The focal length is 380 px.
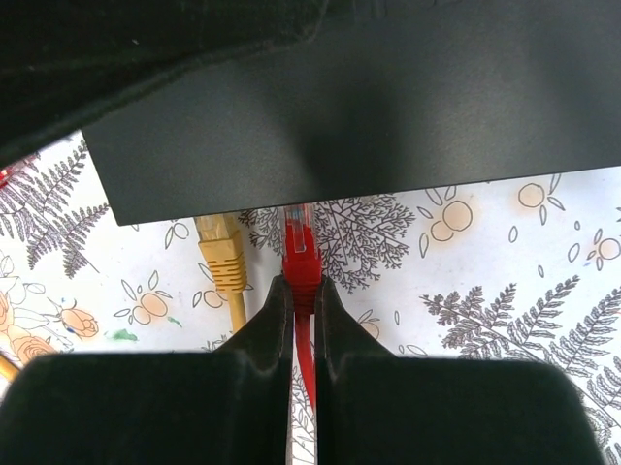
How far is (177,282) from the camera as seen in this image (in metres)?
0.163

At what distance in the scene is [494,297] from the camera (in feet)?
0.468

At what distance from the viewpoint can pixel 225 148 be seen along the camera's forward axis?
109 millimetres

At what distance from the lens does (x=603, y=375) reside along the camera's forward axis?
14.9cm

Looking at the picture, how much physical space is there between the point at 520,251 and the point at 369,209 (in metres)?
0.055

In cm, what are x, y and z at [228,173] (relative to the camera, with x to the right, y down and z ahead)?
(-2.4, -1.9, 11.2)

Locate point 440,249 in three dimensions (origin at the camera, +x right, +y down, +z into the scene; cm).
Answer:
(4.7, 0.5, 13.8)

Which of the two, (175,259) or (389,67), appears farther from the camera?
(175,259)

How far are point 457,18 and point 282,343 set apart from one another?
0.085 meters

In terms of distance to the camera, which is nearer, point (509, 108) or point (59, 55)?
point (59, 55)

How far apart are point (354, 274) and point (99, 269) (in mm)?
112

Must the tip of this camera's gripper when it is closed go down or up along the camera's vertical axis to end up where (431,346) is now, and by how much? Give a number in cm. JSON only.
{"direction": "down", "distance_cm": 2.6}

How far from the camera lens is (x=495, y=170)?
10.0 cm

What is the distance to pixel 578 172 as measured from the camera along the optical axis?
120mm

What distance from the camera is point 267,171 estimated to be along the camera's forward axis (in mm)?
110

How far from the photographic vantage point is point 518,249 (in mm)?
134

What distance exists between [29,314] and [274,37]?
191 millimetres

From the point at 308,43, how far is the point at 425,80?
31mm

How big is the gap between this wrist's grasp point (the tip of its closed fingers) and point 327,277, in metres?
0.011

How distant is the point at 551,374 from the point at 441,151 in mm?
76

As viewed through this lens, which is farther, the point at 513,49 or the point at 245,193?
the point at 245,193

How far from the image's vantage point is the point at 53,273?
0.172m

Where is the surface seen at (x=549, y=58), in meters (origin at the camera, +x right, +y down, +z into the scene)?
(0.056, -0.042, 0.088)

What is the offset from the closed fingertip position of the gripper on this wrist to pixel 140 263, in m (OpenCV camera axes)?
(-0.071, -0.007, 0.013)

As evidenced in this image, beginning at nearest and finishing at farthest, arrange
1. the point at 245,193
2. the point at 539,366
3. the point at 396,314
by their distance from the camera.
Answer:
1. the point at 539,366
2. the point at 245,193
3. the point at 396,314

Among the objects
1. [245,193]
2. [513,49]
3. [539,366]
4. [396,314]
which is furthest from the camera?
[396,314]

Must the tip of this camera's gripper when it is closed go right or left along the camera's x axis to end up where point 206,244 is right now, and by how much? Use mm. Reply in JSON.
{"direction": "left", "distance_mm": 35}
